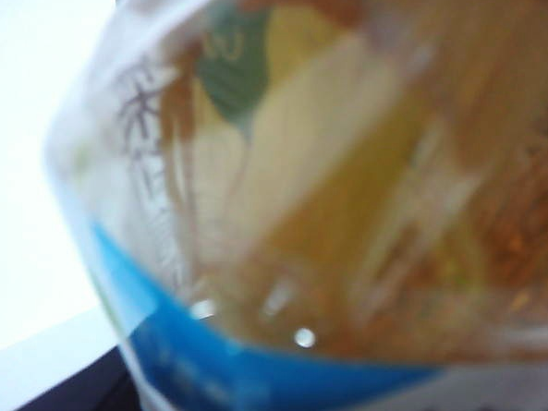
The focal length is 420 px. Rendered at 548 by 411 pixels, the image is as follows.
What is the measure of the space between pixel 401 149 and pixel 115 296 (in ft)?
0.594

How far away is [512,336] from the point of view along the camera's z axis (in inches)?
7.88

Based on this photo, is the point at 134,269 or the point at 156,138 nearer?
the point at 134,269

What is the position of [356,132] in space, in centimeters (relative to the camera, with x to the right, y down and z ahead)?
(5.0, -4.5, 25.7)

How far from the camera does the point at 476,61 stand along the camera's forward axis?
239 millimetres

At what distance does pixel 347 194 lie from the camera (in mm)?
245

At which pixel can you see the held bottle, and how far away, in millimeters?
[329, 220], 242 millimeters

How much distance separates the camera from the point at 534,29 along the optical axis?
23.3cm

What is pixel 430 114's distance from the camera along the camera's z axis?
247mm

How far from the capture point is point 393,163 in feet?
0.811

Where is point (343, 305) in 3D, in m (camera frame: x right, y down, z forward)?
(0.037, 0.054, 0.225)

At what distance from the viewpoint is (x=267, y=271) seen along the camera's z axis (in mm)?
240

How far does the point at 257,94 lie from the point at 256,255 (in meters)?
0.109

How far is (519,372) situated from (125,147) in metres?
0.254

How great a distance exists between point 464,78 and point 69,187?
0.251m

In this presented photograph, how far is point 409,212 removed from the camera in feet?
0.788

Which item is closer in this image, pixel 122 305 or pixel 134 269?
pixel 122 305
